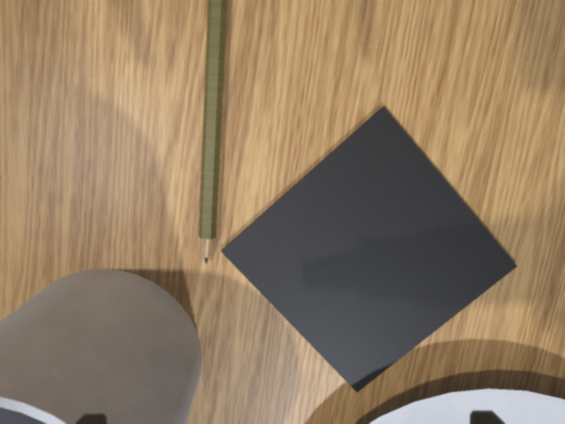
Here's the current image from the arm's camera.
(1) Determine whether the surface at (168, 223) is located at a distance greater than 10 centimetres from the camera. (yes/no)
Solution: Yes
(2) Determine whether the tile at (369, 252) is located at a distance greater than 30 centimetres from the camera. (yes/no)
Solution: No
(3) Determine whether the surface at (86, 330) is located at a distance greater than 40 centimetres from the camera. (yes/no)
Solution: No
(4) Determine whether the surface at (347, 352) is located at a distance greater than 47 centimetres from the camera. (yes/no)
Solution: No
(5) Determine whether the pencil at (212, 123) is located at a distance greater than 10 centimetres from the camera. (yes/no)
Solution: Yes
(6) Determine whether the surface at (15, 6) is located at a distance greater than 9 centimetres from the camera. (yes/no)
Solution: Yes
